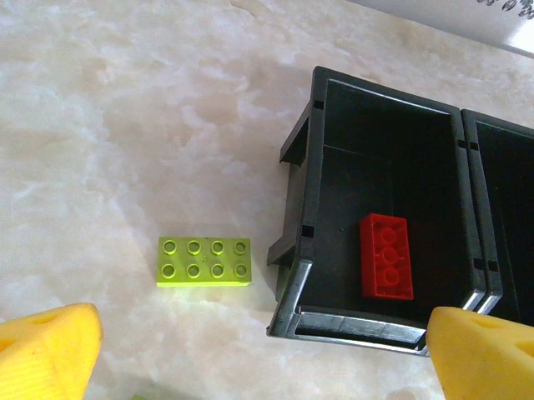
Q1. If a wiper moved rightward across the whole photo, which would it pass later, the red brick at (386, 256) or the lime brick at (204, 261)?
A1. the red brick

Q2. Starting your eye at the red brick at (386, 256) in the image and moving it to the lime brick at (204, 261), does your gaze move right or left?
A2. left

